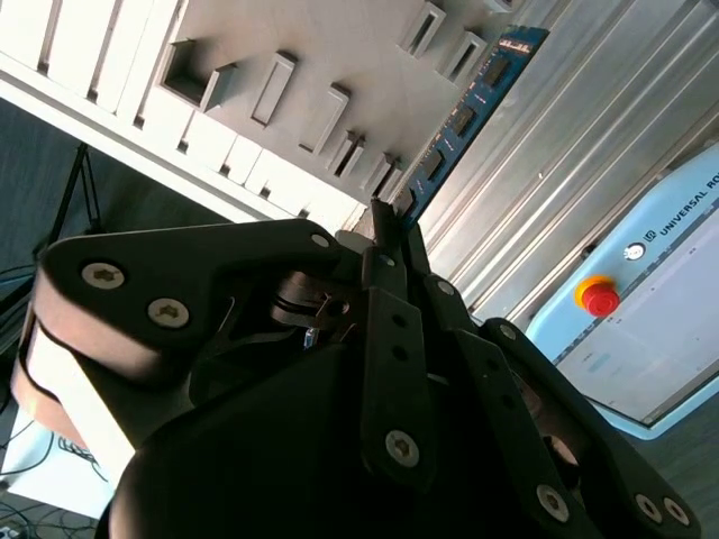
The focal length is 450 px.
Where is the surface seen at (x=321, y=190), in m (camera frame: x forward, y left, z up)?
(0.400, 0.032, 0.068)

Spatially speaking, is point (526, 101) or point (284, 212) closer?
point (526, 101)

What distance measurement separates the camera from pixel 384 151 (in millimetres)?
375

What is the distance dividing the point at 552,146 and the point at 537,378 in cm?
31.7

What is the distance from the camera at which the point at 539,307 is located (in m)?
0.453

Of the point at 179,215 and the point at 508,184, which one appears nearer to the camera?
the point at 508,184

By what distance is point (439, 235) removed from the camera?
0.419 metres

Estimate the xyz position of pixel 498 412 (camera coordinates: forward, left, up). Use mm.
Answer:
(84, -27, -28)

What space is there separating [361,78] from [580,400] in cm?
30.2

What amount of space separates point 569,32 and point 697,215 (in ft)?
0.609

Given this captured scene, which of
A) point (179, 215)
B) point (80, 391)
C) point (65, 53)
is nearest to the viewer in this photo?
point (80, 391)

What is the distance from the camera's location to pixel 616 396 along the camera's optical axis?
1.555 ft

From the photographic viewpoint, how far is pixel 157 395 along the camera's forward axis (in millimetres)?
73

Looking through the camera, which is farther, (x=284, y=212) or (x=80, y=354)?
(x=284, y=212)

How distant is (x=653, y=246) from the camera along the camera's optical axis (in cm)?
38.1

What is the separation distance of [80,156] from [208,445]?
4.018 feet

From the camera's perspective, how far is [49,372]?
0.079 meters

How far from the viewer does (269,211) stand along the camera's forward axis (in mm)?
412

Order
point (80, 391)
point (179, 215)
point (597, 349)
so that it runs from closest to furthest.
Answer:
point (80, 391), point (597, 349), point (179, 215)

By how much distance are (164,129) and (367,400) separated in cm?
37.2

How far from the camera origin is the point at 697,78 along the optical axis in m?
0.346

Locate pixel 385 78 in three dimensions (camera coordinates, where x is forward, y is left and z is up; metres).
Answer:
(0.345, -0.022, 0.146)

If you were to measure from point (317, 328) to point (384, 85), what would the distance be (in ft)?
0.934
